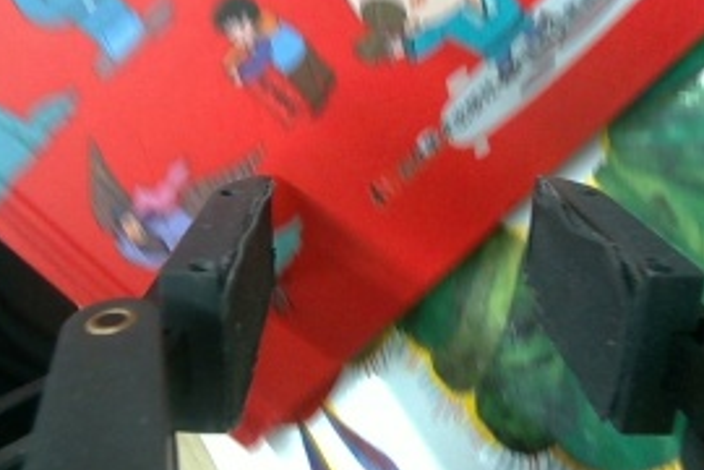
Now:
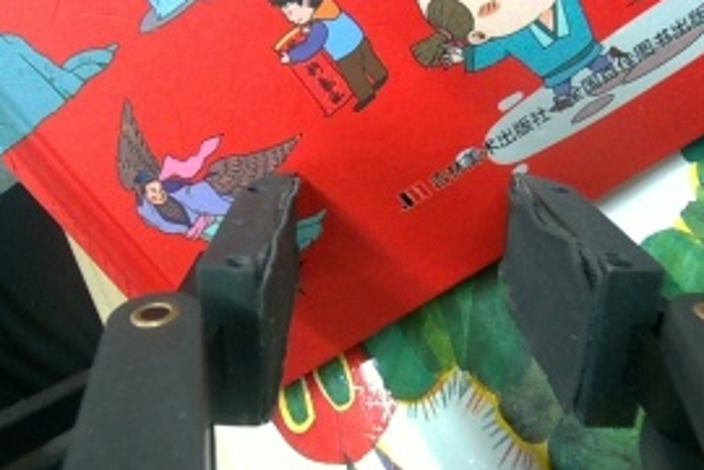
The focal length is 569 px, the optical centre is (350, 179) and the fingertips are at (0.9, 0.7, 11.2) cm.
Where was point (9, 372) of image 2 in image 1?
[10, 374]
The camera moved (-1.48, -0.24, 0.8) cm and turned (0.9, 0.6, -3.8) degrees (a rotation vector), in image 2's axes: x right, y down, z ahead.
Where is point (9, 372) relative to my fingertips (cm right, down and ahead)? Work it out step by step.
In image 1: (10, 374)
Lens distortion: small
With the camera's turn undone = (10, 374) rotated by (-0.9, -0.6, 3.8) degrees = (-13, 362)
Disparity in x = -13 - 9 = -22 px
Pixels from centre = -13 - 350 = -363 px
Depth = (focal length * move right - pixels from centre * move ahead) / disparity = (569 * (-1.48) - (-363) * 0.8) / (-22) = (-842.12 - (-290.4)) / (-22) = -551.72 / (-22) = 25.1 cm
Right of the camera: about -15.3 cm
Down from the camera: about 8.6 cm
From the fingertips = (right, down, depth) - fingertips = (-15.3, 8.6, 25.1) - (0.9, 0.7, 11.2) = (-16.2, 7.9, 13.9) cm
Is that point where the fingertips would close? no
